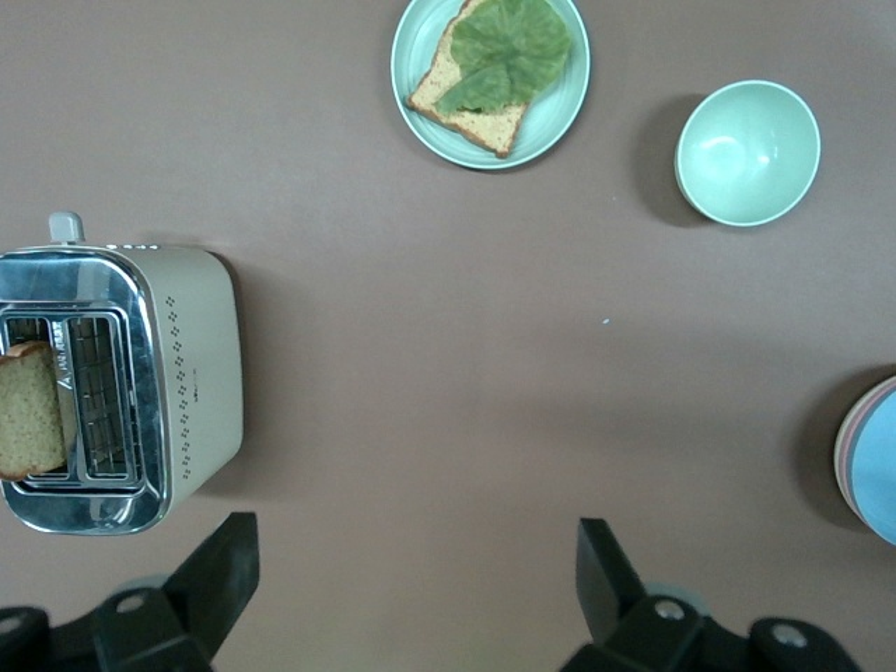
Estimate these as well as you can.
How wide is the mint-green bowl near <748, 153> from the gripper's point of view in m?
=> 0.136
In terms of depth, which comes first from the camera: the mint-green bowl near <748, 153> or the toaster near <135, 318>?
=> toaster
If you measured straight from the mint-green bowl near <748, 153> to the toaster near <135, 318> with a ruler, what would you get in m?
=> 0.599
